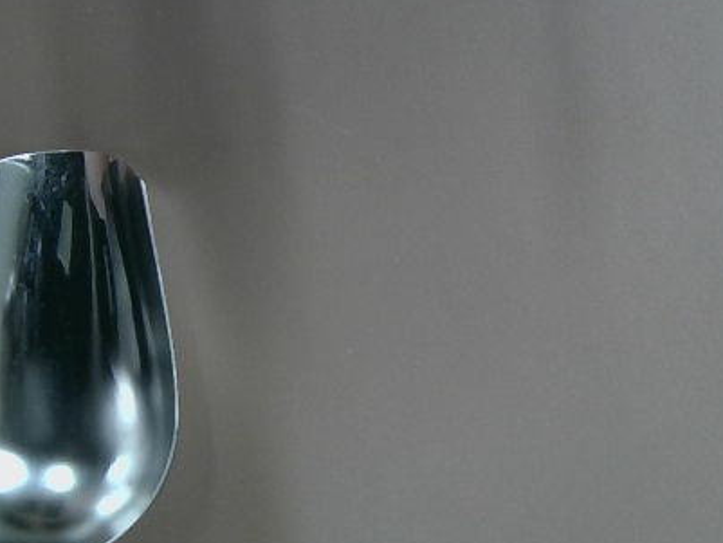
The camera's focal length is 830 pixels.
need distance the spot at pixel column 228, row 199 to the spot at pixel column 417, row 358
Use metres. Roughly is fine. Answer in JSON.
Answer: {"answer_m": 0.10}
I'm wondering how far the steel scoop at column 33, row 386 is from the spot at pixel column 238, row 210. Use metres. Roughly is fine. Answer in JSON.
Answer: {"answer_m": 0.10}
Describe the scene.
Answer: A shiny, rounded metal piece that looks like a scoop or spoon end enters from the left edge, with bright reflections near its bottom. The rest of the view is a plain, grey-brown surface with faint soft shadows. No other objects are visible.
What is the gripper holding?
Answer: No gripper fingers are clearly visible, and nothing can be seen being held.
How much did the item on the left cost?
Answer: Can't tell from the photo.
